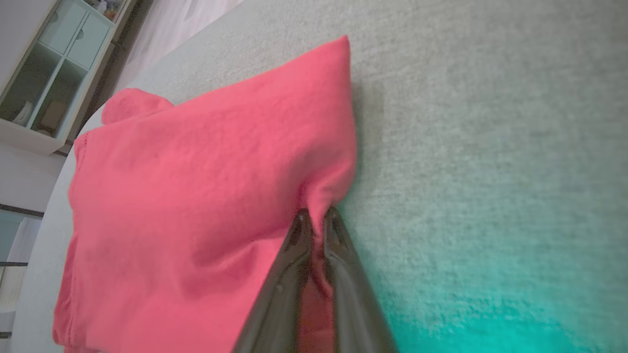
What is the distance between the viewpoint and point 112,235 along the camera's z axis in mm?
122

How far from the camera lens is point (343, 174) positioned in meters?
0.088

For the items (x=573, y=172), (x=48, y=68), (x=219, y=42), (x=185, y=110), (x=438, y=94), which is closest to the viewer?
(x=573, y=172)

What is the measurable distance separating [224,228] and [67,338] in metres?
0.154

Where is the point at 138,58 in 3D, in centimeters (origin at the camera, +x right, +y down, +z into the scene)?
(-123.6, -96.9, 164.6)

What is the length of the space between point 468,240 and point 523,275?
0.053ft

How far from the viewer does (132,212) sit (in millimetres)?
113

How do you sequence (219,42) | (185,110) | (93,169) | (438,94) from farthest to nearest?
(219,42) > (93,169) > (185,110) > (438,94)

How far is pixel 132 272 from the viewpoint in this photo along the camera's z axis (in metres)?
0.120

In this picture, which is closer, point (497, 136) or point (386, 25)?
point (497, 136)

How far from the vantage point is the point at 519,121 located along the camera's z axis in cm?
7.6

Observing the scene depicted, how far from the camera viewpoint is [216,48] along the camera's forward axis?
20.6 centimetres

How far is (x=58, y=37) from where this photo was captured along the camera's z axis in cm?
140.1

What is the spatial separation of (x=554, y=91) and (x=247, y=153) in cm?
10.4

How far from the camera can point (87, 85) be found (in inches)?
60.74

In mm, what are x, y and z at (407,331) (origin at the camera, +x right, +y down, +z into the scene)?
(30, 43, 76)

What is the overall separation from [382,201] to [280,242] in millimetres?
41

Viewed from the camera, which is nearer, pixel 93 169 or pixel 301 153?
pixel 301 153

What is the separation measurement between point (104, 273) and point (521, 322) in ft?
0.620

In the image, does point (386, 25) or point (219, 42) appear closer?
point (386, 25)

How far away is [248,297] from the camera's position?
90 mm

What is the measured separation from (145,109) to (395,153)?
169mm

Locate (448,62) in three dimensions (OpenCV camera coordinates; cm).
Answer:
(5.2, -5.2, 9.3)
